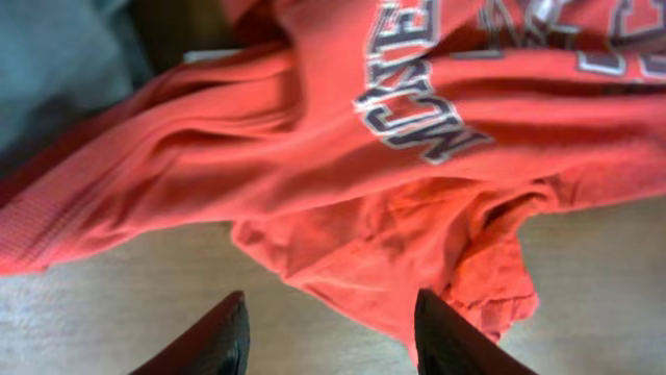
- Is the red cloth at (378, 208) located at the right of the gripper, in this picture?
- yes
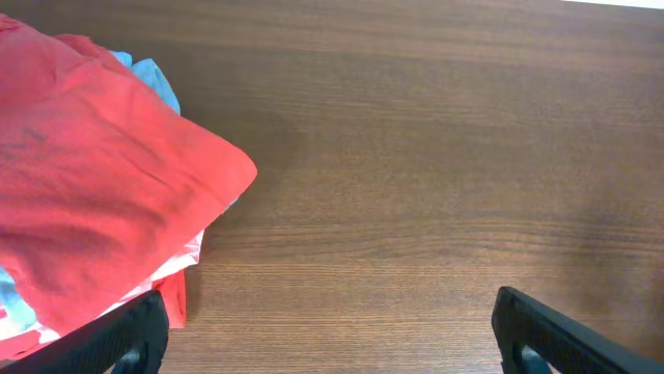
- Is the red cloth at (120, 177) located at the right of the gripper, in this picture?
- no
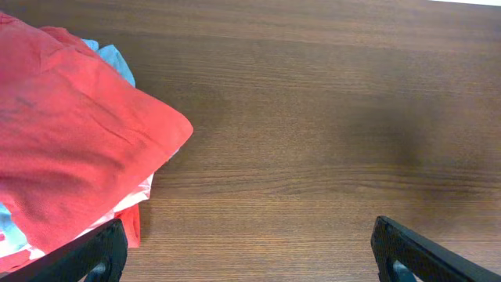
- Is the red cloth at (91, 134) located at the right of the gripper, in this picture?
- no
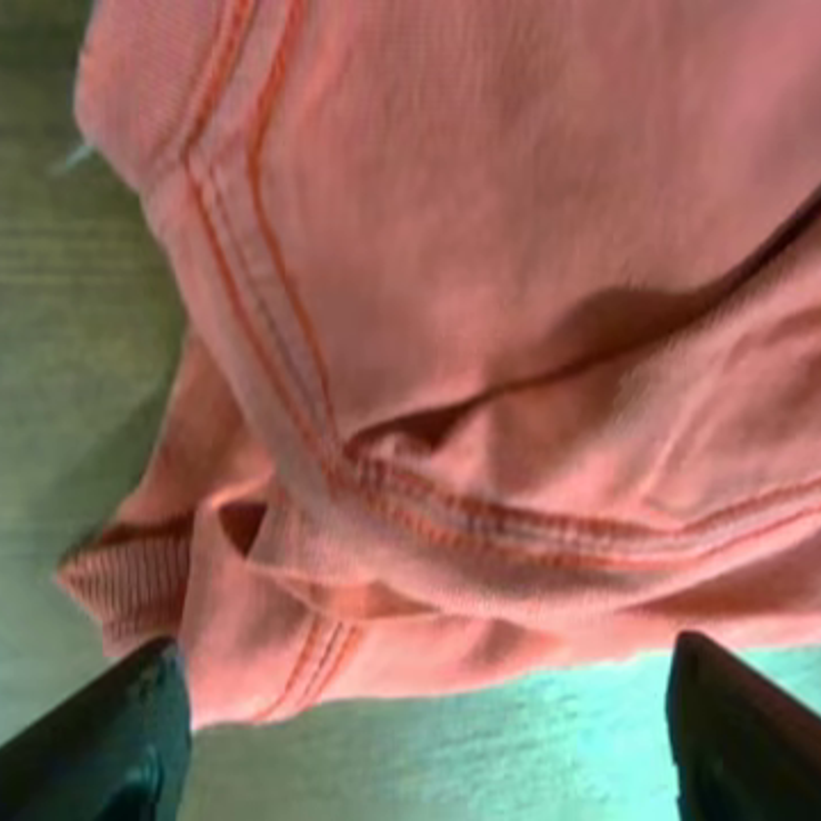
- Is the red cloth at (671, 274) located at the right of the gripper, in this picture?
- yes
